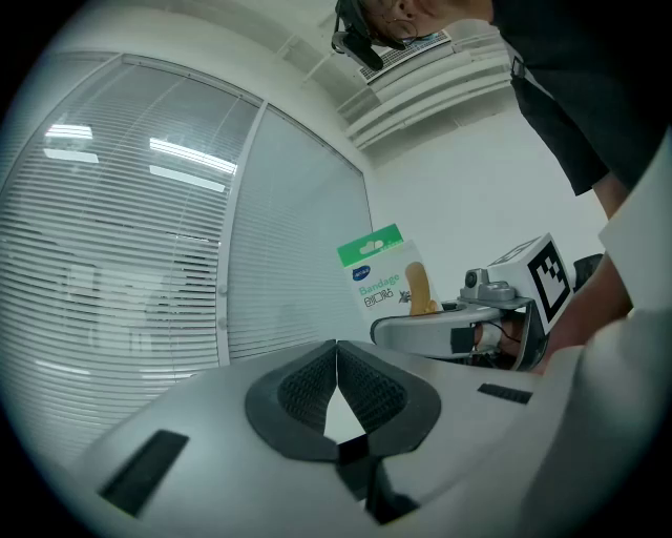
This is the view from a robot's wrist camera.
please estimate depth for the package seen at (384,270)
Answer: Maybe 0.5 feet.
Is the spot at (414,221) or is the spot at (380,166) the farther one from the camera?
Answer: The spot at (380,166) sits farther back.
Need depth of the spot at (360,203) from the camera.
Answer: Approximately 4.4 feet.
